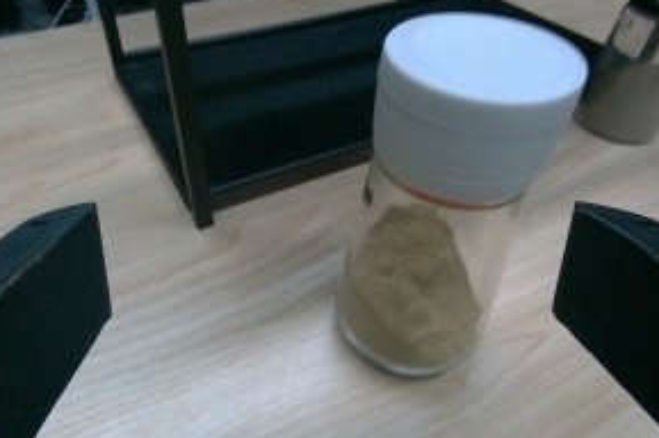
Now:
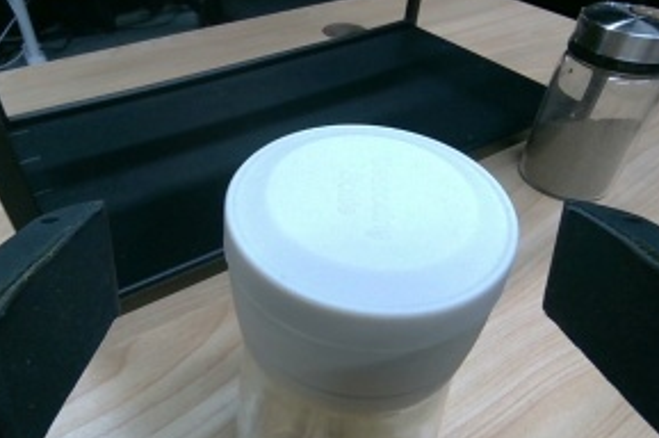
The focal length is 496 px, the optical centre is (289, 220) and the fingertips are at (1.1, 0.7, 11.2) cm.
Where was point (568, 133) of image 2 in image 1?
[625, 79]
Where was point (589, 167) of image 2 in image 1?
[642, 111]
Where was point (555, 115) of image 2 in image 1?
[612, 64]
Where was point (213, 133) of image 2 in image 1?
[299, 72]
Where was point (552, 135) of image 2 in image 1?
[609, 82]
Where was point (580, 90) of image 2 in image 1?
[639, 39]
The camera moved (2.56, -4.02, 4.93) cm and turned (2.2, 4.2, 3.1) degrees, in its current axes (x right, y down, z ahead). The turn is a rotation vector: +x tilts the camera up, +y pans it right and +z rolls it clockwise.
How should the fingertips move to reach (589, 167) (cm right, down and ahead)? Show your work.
In image 1: (642, 111)
Lens distortion: small
With the camera's turn undone = (642, 111) rotated by (-2.2, -4.2, -3.1) degrees = (582, 118)
Disparity in y = 118 - 167 = -49 px
Pixels from centre = 118 - 220 = -102 px
Depth = (focal length * move down - pixels from centre * move ahead) / disparity = (496 * (-4.02) - (-102) * 4.93) / (-49) = (-1993.92 - (-502.86)) / (-49) = -1491.06 / (-49) = 30.4 cm
Right of the camera ~ 18.6 cm
Down from the camera ~ -3.3 cm
Offset = (right, down, depth) - fingertips = (18.6, -3.3, 30.4) - (1.1, 0.7, 11.2) = (17.5, -4.0, 19.2) cm
If I closed now, would that point be between the fingertips? no
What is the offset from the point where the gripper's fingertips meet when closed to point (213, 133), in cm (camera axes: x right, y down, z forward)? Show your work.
In image 1: (299, 72)
Lens distortion: small
With the camera's turn undone = (299, 72) rotated by (-2.2, -4.2, -3.1) degrees = (255, 93)
Disparity in x = 255 - 213 = 42 px
Pixels from centre = 255 - 289 = -34 px
Depth = (focal length * move right - pixels from centre * move ahead) / disparity = (496 * 2.56 - (-34) * 4.93) / 42 = (1269.76 - (-167.62)) / 42 = 1437.38 / 42 = 34.2 cm
Right of the camera = (x - centre x) * depth / focal length = (213 - 289) * 34.2 / 496 = -5.2 cm
Down from the camera = (y - centre y) * depth / focal length = (133 - 220) * 34.2 / 496 = -6.0 cm
Offset = (right, down, depth) - fingertips = (-5.2, -6.0, 34.2) - (1.1, 0.7, 11.2) = (-6.3, -6.7, 23.0) cm
If I closed now, would that point be between the fingertips? no
